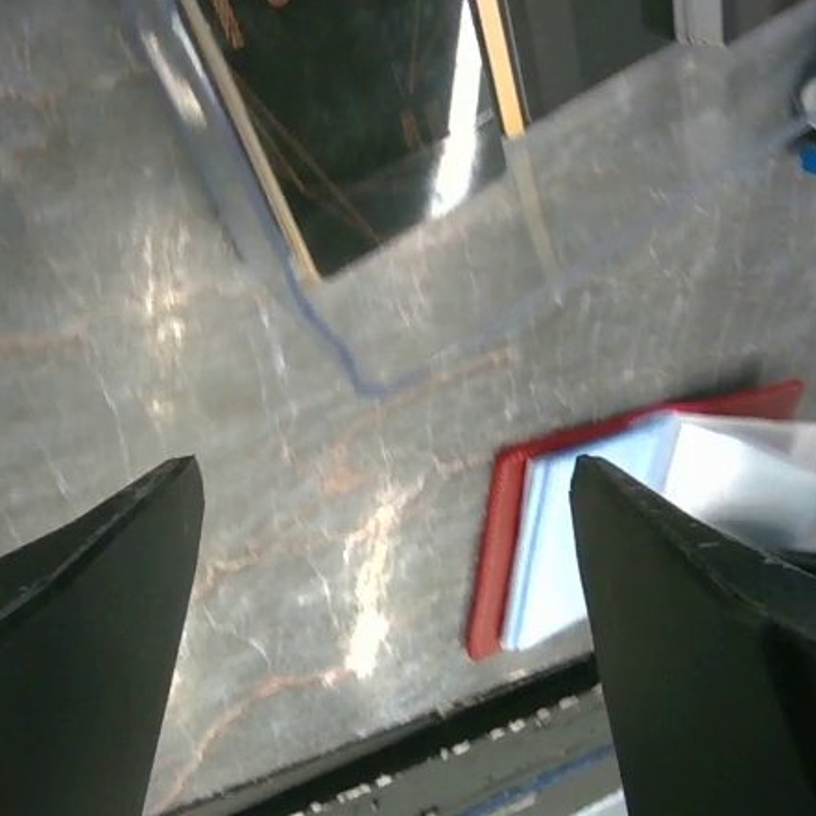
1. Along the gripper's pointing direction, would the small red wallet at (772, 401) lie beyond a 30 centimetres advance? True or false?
False
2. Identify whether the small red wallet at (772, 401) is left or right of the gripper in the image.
Going by the photo, right.
